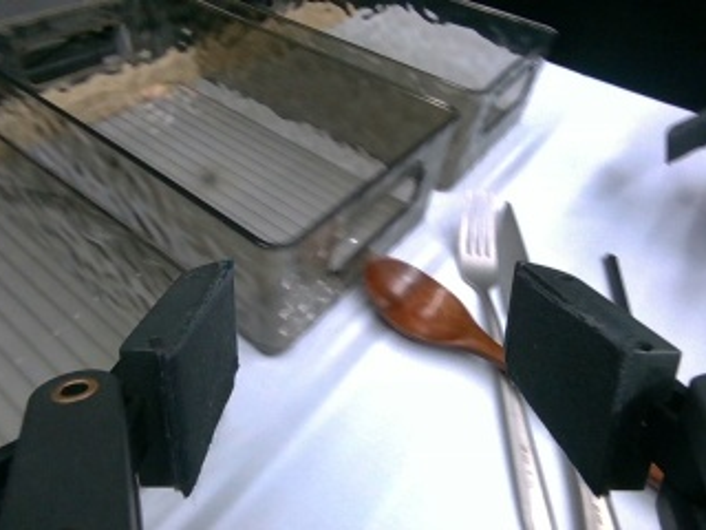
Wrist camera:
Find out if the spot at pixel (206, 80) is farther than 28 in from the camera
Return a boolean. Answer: false
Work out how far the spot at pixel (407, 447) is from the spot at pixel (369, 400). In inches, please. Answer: 1.1 in
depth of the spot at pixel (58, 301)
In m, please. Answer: 0.237 m
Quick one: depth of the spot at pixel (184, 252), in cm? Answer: 22.7 cm
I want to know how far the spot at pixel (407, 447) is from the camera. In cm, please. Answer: 21.4 cm
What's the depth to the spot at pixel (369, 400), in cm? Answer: 22.7 cm
